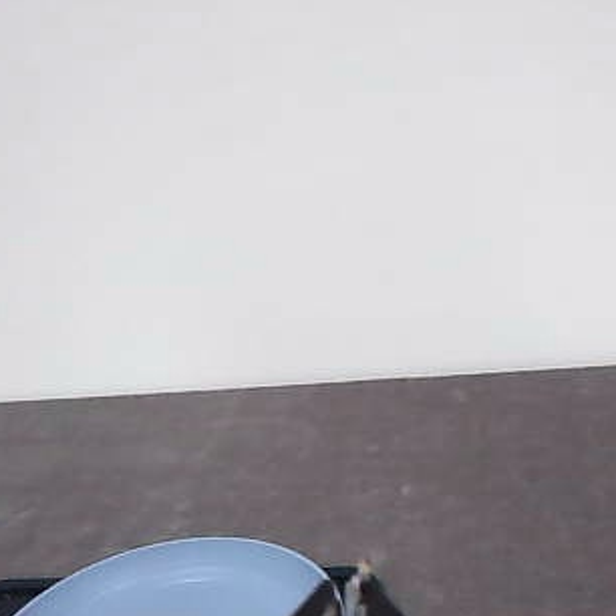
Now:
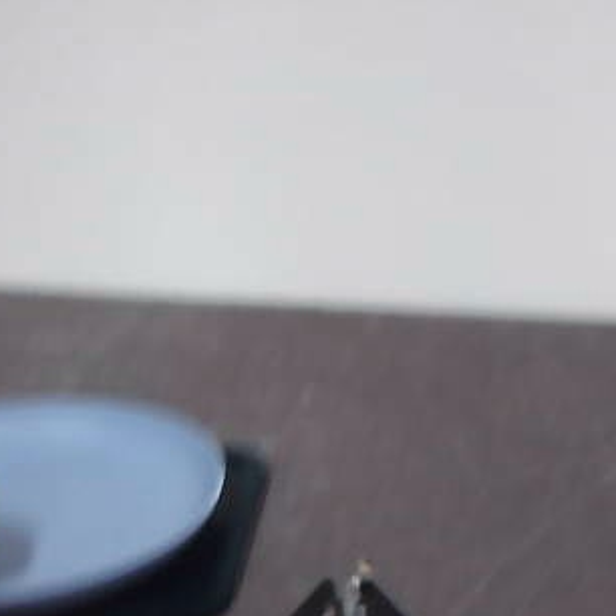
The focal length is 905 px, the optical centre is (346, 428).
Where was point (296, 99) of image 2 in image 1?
[361, 190]
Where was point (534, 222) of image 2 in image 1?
[609, 274]
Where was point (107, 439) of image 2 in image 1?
[229, 574]
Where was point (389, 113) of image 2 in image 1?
[453, 191]
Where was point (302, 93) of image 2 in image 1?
[366, 183]
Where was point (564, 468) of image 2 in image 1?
out of view
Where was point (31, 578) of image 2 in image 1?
out of view
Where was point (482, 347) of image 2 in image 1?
[570, 409]
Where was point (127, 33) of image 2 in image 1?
[194, 151]
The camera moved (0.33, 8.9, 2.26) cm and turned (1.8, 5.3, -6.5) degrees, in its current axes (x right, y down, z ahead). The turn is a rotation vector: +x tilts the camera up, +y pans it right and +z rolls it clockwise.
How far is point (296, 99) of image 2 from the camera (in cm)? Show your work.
In image 1: (361, 190)
Lens distortion: small
With the camera's turn undone = (361, 190) rotated by (-1.8, -5.3, 6.5) degrees = (303, 218)
Shift in y = 218 − 99 = 119 px
Pixels from centre = 218 − 428 = -210 px
Depth = (focal length × move down − pixels from centre × move ahead) ÷ shift = (905 × 8.9 − (-210) × 2.26) ÷ 119 = (8054.5 − (-474.6)) ÷ 119 = 8529.1 ÷ 119 = 71.7 cm
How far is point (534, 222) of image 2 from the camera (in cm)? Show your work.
In image 1: (609, 274)
Lens distortion: small
With the camera's turn undone = (609, 274) rotated by (-1.8, -5.3, 6.5) degrees = (533, 331)
Shift in y = 331 − 222 = 109 px
Pixels from centre = 331 − 428 = -97 px
Depth = (focal length × move down − pixels from centre × move ahead) ÷ shift = (905 × 8.9 − (-97) × 2.26) ÷ 109 = (8054.5 − (-219.22)) ÷ 109 = 8273.72 ÷ 109 = 75.9 cm
